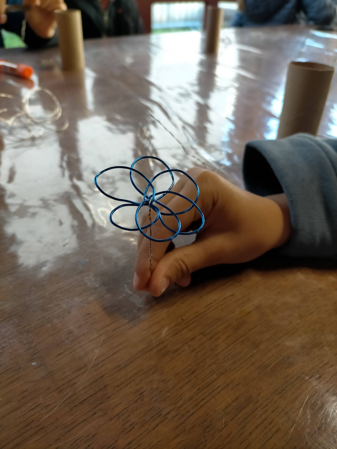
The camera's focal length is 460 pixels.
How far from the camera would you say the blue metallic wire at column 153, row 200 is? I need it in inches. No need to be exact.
11 in
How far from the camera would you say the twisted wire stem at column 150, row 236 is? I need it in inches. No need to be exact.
12 in
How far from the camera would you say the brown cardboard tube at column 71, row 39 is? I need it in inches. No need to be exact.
28 in
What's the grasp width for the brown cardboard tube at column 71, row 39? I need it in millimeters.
37 mm
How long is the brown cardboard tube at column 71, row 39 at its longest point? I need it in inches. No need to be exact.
4 in
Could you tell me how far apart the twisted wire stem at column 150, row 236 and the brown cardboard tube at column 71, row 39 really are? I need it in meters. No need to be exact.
0.52 m
